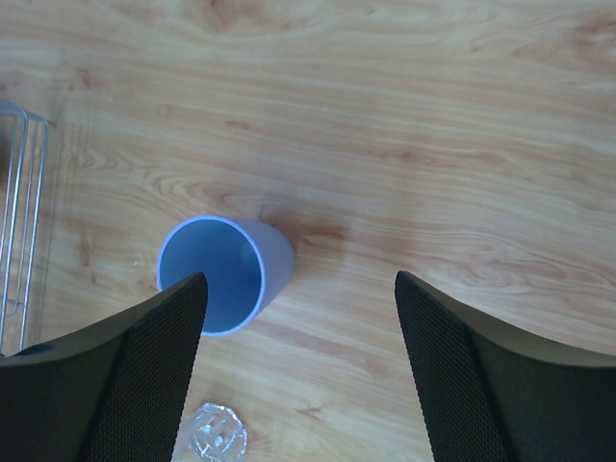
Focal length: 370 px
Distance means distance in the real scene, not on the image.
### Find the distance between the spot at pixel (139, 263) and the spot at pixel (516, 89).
37.0 cm

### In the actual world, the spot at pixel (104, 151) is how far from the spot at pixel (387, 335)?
33.0 cm

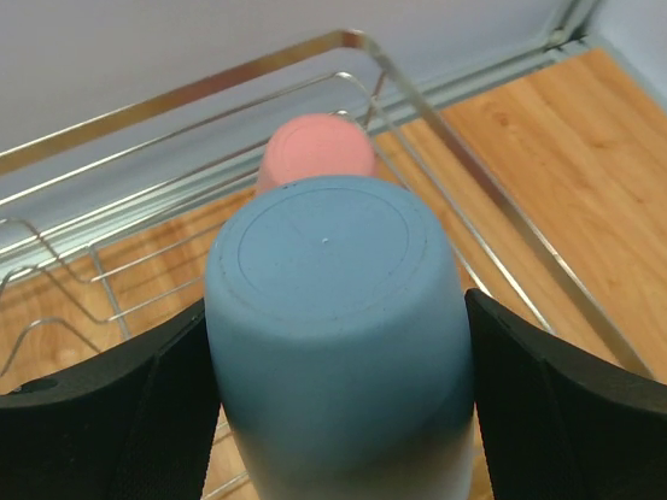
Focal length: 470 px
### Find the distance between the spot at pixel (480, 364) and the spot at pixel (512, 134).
32.7 cm

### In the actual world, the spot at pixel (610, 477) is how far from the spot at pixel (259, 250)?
7.4 cm

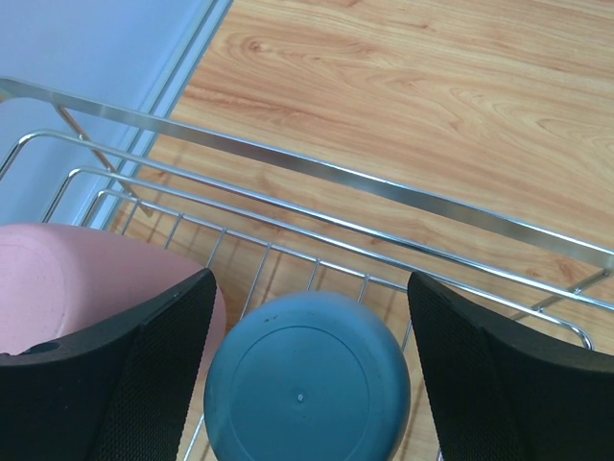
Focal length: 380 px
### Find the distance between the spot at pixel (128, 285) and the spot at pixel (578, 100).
29.9 cm

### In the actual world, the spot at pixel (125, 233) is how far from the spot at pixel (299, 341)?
20.4 cm

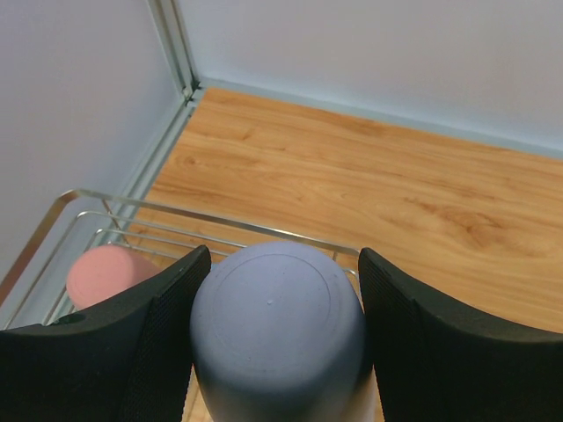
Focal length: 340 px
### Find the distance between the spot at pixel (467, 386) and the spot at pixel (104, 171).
50.4 cm

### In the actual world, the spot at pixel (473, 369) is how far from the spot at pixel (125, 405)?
7.2 cm

